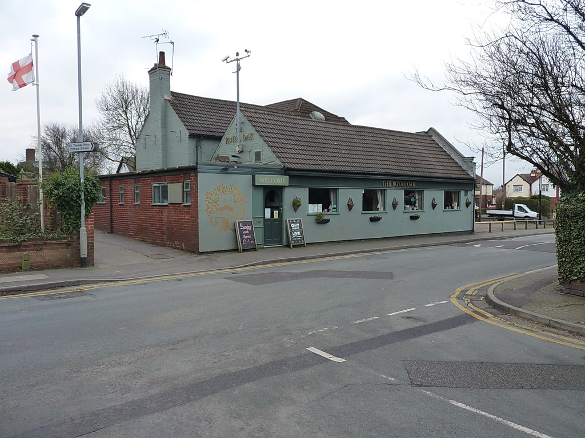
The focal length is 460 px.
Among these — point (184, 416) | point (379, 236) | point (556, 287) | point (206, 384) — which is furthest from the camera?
point (379, 236)

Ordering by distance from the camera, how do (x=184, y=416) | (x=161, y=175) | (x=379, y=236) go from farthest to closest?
(x=379, y=236) > (x=161, y=175) > (x=184, y=416)

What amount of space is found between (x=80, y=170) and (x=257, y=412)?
1195 centimetres

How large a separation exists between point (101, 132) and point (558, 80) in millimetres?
43278

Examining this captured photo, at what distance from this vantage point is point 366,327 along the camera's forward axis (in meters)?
7.61

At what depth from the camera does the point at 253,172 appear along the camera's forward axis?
18.5 m

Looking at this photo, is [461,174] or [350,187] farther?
[461,174]

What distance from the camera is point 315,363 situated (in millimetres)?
5906

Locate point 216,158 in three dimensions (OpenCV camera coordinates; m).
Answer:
(-3.71, -2.95, 22.39)

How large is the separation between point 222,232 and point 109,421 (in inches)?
531

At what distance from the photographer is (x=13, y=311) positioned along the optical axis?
8703mm

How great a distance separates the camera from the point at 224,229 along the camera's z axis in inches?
697

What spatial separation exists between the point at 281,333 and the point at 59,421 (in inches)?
138

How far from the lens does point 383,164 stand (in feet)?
78.5

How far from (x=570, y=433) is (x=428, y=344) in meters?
2.70

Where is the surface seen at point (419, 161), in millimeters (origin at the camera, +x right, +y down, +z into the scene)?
(7355, -3322, 26453)

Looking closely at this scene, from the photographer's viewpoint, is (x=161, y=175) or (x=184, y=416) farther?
(x=161, y=175)

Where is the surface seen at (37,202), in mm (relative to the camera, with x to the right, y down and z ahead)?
(-8289, -549, 14891)

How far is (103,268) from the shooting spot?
13828mm

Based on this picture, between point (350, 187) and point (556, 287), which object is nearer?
point (556, 287)

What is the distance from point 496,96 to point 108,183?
19.3 meters

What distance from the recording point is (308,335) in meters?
7.11

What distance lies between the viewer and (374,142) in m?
25.9
